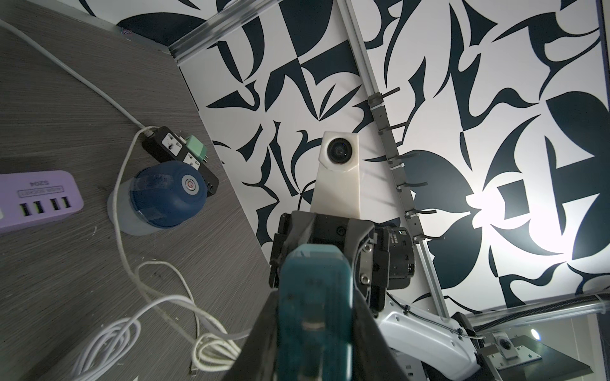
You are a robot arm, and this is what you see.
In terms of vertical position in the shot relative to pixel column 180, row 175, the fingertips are further down.
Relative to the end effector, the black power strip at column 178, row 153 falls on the left.
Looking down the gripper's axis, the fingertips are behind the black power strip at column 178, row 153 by 33.7 centimetres.
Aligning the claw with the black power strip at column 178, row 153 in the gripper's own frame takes 26.1 centimetres left and 5.3 centimetres down.
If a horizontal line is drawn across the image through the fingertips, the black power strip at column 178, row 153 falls above it.
